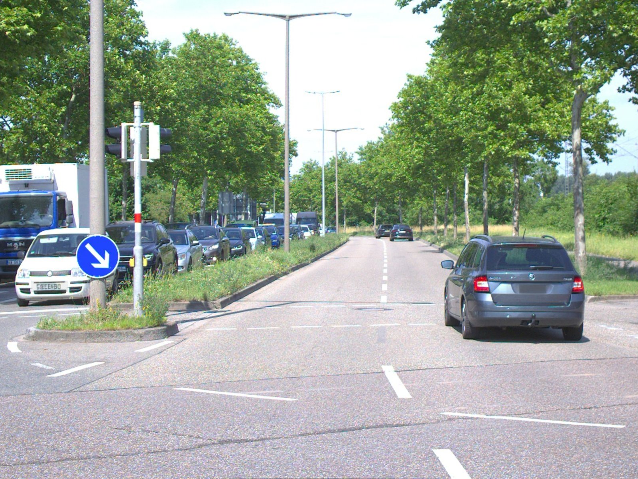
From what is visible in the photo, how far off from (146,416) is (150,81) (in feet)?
141

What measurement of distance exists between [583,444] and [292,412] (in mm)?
2748

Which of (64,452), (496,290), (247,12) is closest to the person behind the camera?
(64,452)

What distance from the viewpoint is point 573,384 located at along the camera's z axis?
1365cm

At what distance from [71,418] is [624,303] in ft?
64.7

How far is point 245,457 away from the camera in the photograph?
363 inches

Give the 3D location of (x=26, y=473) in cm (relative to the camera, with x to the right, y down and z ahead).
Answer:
(-187, 149, 874)

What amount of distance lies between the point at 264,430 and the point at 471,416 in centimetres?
182

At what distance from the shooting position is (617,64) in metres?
31.4

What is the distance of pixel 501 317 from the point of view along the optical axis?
17720mm

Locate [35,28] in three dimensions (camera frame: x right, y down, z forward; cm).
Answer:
(-753, -557, 3617)

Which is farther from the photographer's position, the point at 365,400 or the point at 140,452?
the point at 365,400

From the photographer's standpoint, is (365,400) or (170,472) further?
(365,400)

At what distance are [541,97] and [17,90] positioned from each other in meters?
19.4

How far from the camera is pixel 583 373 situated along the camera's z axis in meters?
14.7

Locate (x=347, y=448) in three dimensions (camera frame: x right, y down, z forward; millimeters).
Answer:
(196, 1455, 9585)

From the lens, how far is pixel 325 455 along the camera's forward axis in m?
9.40

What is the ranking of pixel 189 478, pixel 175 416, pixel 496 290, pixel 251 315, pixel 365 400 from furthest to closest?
pixel 251 315 → pixel 496 290 → pixel 365 400 → pixel 175 416 → pixel 189 478

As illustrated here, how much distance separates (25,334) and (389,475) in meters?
11.7

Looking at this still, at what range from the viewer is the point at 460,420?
11103 millimetres

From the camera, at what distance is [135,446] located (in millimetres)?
9757

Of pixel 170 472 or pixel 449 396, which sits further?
pixel 449 396

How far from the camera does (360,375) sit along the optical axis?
14575 millimetres
